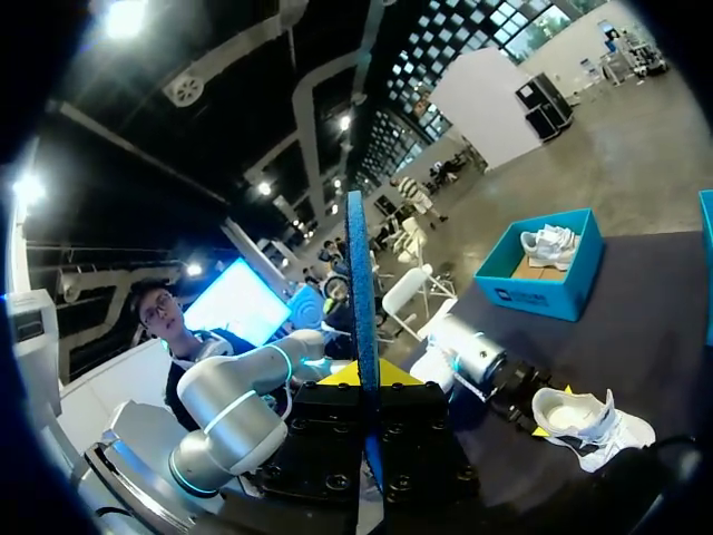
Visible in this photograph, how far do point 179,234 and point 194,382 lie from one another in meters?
6.451

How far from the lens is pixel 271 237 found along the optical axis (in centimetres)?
672.4

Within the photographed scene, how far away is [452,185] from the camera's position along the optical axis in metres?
6.436

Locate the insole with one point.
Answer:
(360,291)

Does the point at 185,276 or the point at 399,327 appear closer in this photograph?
the point at 399,327

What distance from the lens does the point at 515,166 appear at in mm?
4145

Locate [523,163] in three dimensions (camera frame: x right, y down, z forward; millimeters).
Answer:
(3270, -2398, 3902)

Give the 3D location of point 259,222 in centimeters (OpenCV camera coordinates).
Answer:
(-349.2, -159.2, 653.8)

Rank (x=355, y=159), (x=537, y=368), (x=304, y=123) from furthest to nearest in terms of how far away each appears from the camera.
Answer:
(x=355, y=159) → (x=304, y=123) → (x=537, y=368)

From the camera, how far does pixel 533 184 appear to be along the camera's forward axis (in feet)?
9.557

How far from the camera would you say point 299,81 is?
3.866 m

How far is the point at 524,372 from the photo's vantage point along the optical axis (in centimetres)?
33.4

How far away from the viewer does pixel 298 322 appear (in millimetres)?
3163

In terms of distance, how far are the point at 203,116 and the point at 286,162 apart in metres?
3.015

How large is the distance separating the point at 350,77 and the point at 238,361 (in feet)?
22.428

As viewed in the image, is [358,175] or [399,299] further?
[358,175]

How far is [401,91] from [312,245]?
216.97 inches

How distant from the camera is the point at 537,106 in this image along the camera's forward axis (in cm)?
314.8
